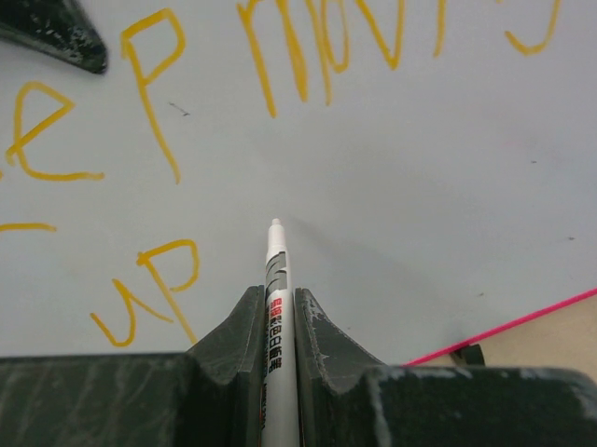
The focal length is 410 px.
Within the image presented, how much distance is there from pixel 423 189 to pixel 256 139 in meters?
0.10

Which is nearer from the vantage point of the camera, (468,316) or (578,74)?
(578,74)

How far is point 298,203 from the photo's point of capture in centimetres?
23.2

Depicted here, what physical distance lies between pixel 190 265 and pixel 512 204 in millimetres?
204

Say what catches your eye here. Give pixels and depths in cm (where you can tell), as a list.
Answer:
- slim white marker [274, 246]
- lettering [148, 105]: 19.5 cm

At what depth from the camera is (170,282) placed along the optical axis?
24.1cm

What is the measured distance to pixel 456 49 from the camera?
8.28 inches

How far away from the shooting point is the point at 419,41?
205 mm

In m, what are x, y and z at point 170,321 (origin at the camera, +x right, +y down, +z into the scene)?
(-0.082, 0.062, 0.254)

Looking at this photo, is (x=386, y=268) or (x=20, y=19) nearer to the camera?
(x=20, y=19)

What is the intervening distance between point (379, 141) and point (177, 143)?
4.24 inches

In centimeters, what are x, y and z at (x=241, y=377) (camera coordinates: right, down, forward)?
(-1.0, 2.6, 6.7)

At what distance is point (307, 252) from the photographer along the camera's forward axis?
0.813 ft

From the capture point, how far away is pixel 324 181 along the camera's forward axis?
0.751ft

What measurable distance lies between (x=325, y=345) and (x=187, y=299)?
17.7 centimetres

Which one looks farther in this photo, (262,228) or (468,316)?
(468,316)

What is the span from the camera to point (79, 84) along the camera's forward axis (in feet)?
0.61

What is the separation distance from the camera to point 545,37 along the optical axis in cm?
21.6
